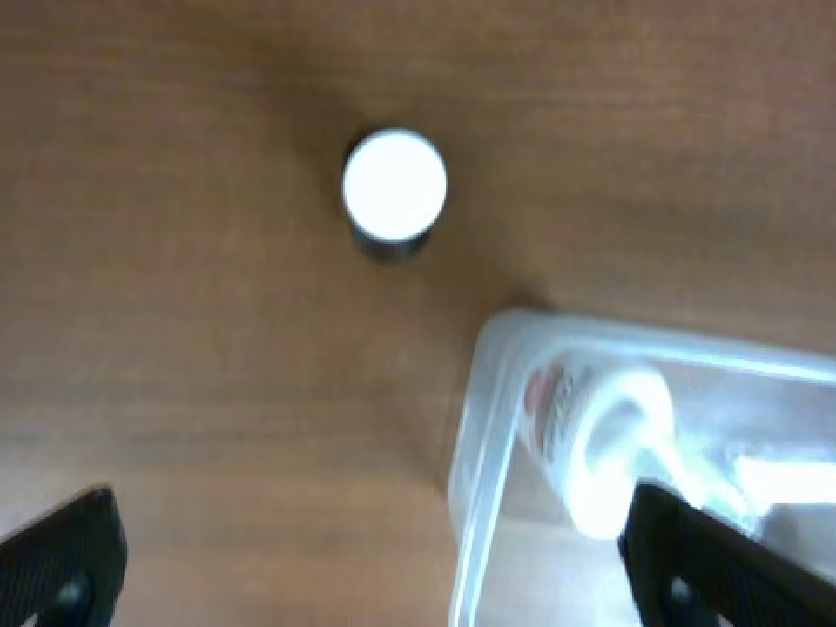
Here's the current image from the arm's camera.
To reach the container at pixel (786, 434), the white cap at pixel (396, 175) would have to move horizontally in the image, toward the right.
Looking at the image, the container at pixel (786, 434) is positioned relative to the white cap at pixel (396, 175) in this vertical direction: down.
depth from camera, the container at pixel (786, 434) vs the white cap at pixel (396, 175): farther
